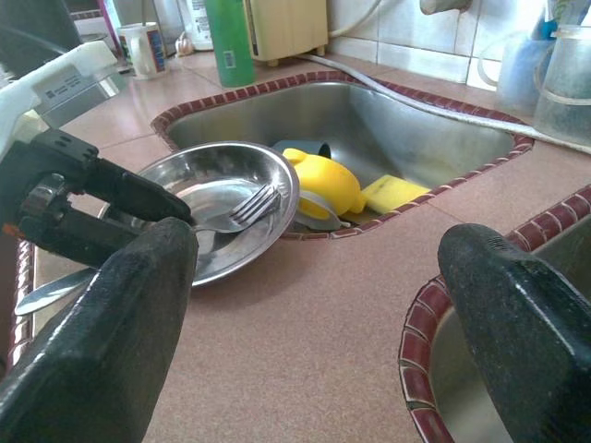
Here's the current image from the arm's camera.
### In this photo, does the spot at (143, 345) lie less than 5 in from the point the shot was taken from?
yes

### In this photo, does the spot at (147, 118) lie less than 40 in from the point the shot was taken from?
yes

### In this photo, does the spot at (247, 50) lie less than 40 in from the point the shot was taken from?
yes

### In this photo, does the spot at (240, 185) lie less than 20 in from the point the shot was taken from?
yes

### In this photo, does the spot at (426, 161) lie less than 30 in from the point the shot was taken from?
yes

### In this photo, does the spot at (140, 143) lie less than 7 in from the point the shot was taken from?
no

